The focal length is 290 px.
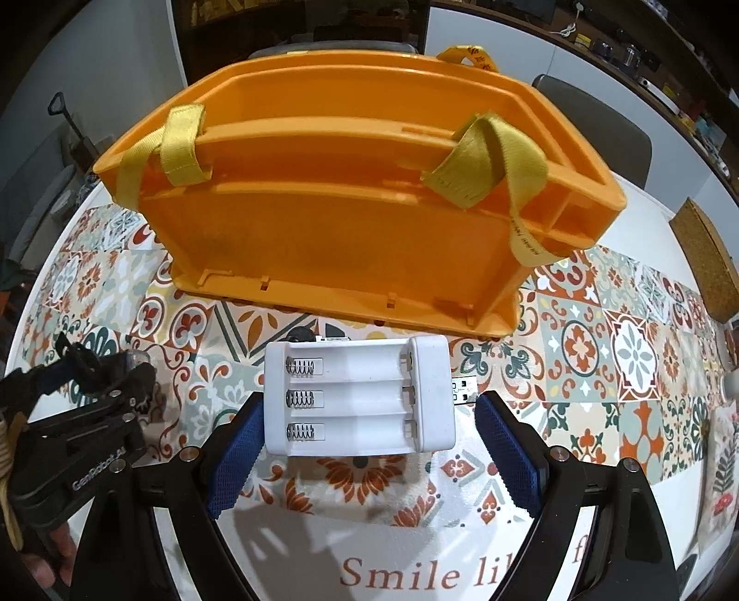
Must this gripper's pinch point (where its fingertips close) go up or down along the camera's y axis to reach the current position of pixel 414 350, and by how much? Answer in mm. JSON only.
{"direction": "up", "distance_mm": 25}

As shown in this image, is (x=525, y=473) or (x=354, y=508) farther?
(x=354, y=508)

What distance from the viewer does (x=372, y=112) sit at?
0.700ft

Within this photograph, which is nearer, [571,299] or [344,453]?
[344,453]

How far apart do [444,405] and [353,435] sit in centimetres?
3.7

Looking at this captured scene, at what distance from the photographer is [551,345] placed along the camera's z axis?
0.207m

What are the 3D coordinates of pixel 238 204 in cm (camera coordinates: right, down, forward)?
(-6.8, -5.7, 12.4)

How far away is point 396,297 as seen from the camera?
0.650ft

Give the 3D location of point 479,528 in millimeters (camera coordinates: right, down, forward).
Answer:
(72, 142, 144)

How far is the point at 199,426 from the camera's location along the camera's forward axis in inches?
6.57

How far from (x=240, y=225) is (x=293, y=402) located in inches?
4.06

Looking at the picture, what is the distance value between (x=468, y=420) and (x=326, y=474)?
10.1 centimetres

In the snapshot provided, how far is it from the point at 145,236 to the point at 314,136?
0.998 ft

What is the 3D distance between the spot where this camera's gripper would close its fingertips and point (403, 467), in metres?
0.071

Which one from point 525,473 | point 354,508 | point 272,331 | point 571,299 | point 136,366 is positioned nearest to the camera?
point 525,473

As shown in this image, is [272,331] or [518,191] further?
[272,331]

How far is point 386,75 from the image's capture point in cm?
17.8

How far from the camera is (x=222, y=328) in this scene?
0.665 feet

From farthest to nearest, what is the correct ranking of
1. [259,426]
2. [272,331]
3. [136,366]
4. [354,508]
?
1. [272,331]
2. [354,508]
3. [136,366]
4. [259,426]

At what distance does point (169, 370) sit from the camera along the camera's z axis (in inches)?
7.22

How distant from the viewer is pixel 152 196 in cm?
10.8

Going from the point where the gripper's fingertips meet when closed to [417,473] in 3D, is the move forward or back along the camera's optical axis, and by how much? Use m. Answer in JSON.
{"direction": "forward", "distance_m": 0.034}

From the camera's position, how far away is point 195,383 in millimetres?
181

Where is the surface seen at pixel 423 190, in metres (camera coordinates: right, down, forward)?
(0.019, -0.050, 0.102)

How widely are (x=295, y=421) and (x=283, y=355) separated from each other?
2.7 cm

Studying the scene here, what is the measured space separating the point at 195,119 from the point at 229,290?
139 millimetres

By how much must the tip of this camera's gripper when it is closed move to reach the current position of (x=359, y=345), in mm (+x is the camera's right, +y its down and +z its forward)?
(-7, -26, -14)
